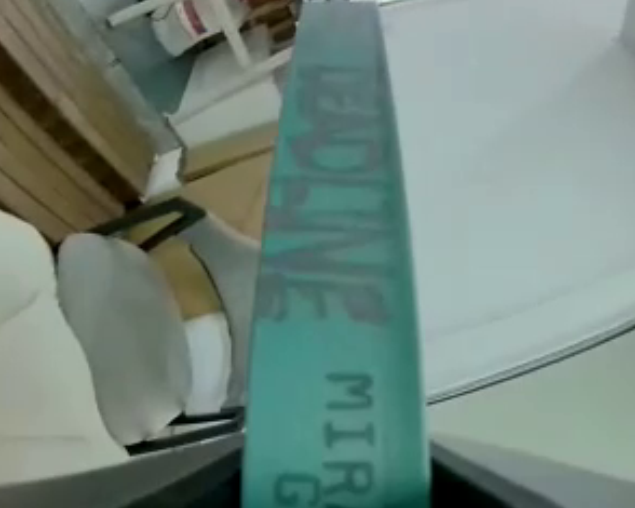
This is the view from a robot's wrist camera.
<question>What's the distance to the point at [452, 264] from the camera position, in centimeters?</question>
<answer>87.3</answer>
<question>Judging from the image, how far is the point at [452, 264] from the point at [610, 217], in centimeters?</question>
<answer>54.6</answer>
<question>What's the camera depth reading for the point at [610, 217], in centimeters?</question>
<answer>78.7</answer>
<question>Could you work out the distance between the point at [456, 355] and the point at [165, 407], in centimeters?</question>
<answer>70.1</answer>
